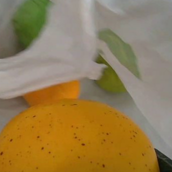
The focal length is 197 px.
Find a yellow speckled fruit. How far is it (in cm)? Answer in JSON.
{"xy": [72, 156], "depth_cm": 6.1}
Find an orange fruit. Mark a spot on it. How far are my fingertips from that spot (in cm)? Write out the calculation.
Where the fingertips would meet: at (74, 159), depth: about 9.6 cm
Orange fruit: at (52, 91), depth: about 19.1 cm
Forward = object depth - fingertip depth = 19.1 - 9.6 = 9.5 cm
Right of the fingertips: about -2.0 cm
Down from the fingertips: about -3.4 cm
Total distance = sqrt(forward^2 + right^2 + down^2) = sqrt(9.5^2 + (-2.0)^2 + (-3.4)^2) = 10.3 cm
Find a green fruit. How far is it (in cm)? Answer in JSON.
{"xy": [30, 19], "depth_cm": 19.8}
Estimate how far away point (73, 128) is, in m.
0.068
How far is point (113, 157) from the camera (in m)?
0.062
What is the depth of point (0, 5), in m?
0.254
